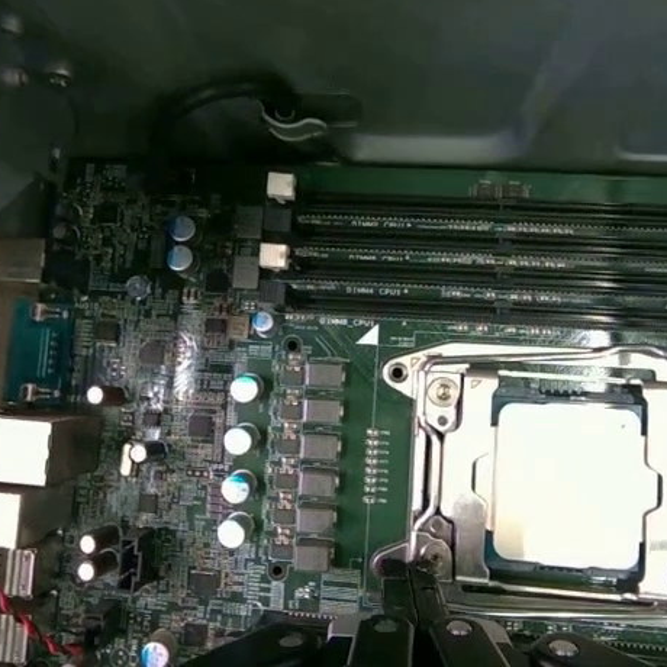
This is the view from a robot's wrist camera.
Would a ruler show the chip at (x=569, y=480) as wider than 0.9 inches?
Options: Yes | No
Yes
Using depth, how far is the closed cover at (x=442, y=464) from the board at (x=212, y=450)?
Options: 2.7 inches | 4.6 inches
2.7 inches
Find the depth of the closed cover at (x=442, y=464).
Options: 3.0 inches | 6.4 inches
6.4 inches
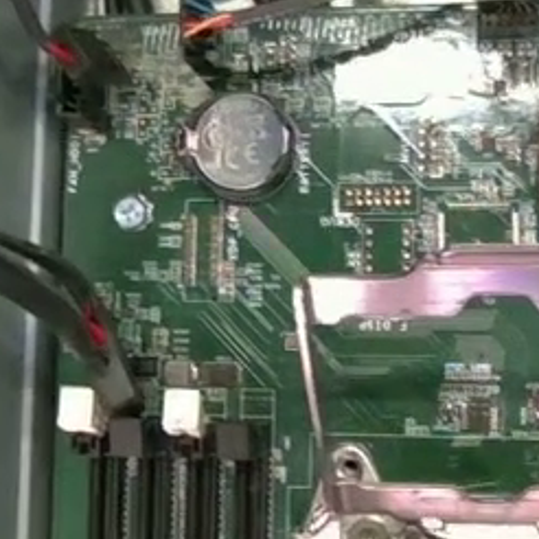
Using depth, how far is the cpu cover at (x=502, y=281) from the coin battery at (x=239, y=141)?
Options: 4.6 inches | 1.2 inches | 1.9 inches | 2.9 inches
2.9 inches
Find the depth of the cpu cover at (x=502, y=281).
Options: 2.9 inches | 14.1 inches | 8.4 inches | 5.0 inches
5.0 inches
